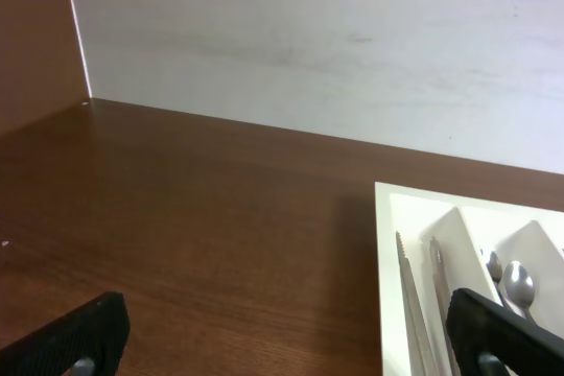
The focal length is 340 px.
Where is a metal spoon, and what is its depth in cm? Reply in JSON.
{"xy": [517, 282], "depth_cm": 32.8}
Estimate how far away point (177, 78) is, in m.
0.64
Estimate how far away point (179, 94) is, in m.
0.65
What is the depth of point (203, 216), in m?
0.40
